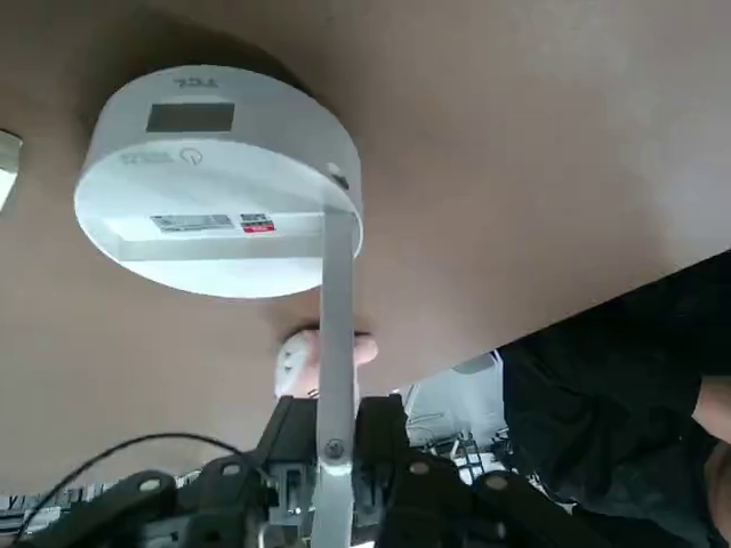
How far off is the point at <318, 37> from whoever took this picture in cm?
16.7
depth of the switch at <193, 158>
(Unit: cm)
14.5
Which is closest to the camera between the point at <291, 195> and the point at <637, 185>?
point at <291, 195>
Say whether the point at <618, 226> sits closer to the lens than the point at <89, 66> does.
no
Checking: how far is the point at <271, 115> from my camera right now in cm?
15.0
For this image, determine the depth of the point at <159, 346>. (Unit: cm)
36.3
